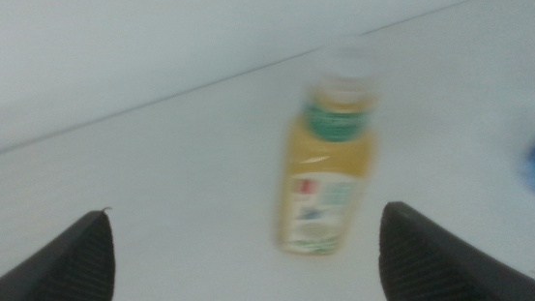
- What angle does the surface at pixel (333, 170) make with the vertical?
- 17°
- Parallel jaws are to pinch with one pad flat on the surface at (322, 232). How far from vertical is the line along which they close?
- 86°
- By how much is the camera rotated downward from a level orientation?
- 52°
